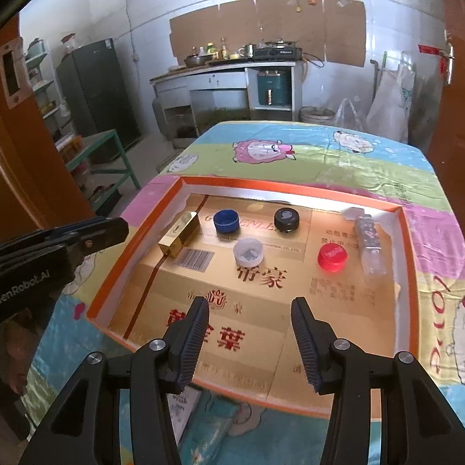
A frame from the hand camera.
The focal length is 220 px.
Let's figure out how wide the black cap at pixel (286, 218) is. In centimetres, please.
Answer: 2.9 cm
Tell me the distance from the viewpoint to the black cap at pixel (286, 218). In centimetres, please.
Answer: 24.8 cm
